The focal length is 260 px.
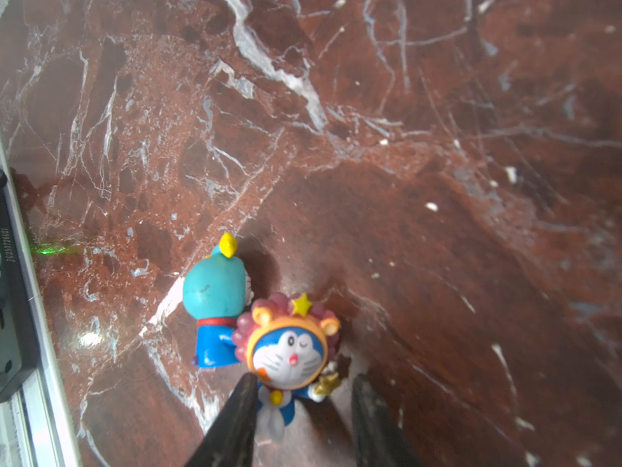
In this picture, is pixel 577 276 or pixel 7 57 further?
pixel 7 57

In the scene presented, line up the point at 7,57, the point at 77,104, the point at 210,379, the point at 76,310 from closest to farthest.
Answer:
the point at 210,379
the point at 76,310
the point at 77,104
the point at 7,57

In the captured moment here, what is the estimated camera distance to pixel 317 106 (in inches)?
4.79

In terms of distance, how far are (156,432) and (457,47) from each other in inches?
8.58

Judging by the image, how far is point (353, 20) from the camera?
12.0 cm

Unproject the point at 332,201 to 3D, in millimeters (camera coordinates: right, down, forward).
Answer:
(9, -13, 114)

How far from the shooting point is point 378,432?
0.067 m

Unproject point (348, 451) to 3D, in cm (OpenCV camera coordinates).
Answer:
(1.4, 7.8, 10.0)

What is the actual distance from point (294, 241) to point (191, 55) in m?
0.128

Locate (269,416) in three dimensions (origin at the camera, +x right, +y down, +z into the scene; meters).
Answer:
(-0.018, 0.072, 0.109)

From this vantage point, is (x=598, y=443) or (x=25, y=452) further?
(x=25, y=452)

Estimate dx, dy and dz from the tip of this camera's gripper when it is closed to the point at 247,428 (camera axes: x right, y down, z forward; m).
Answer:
(-0.014, 0.002, -0.019)

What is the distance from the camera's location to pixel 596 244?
0.082 meters

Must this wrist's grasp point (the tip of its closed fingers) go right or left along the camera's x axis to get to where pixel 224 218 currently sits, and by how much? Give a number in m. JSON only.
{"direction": "left", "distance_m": 0.040}

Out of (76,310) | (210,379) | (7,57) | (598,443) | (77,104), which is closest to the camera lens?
(598,443)

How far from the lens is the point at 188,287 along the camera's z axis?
0.103m

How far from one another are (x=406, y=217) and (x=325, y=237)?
3.3 centimetres

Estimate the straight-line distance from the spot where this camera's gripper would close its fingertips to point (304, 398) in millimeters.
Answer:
19

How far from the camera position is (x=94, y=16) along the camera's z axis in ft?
0.670

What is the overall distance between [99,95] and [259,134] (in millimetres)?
152

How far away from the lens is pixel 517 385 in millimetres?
85

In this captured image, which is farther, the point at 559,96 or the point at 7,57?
the point at 7,57

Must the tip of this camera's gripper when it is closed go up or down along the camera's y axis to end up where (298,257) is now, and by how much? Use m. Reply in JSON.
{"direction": "up", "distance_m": 0.041}

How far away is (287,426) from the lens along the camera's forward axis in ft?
0.359

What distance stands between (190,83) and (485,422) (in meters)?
0.203

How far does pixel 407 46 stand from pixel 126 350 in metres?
0.205

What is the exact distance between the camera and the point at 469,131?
0.320 ft
